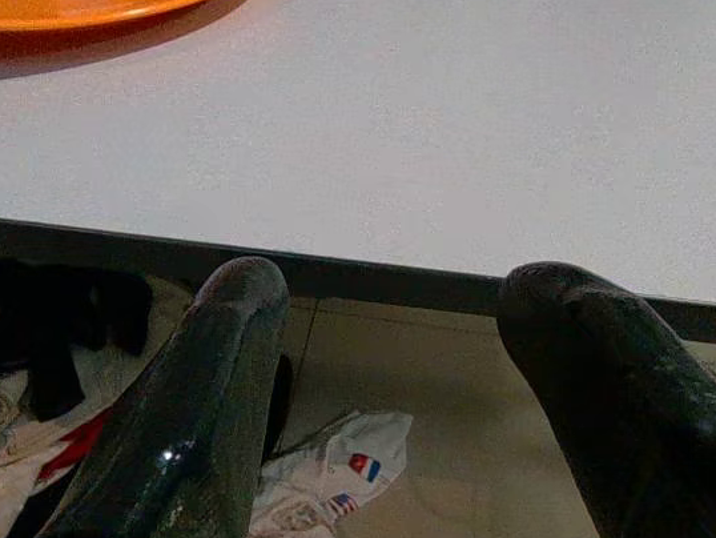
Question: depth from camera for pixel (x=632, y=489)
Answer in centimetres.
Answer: 6.7 centimetres.

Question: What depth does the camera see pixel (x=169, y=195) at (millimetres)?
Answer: 169 millimetres.

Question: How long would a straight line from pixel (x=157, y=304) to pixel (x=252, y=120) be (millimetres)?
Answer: 579 millimetres.

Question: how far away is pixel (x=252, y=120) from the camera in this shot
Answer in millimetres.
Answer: 200 millimetres.

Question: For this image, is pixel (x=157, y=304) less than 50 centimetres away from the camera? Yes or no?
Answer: No.

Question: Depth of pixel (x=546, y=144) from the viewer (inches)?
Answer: 7.6 inches.

